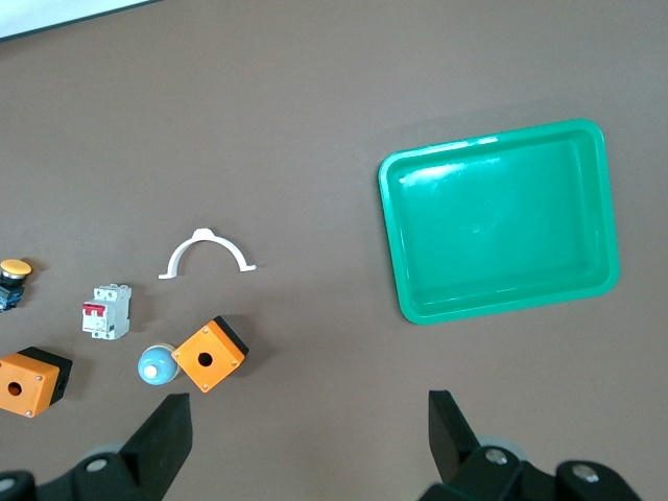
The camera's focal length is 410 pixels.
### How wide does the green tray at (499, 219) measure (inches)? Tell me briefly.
The width across the green tray at (499, 219) works out to 12.9 inches.

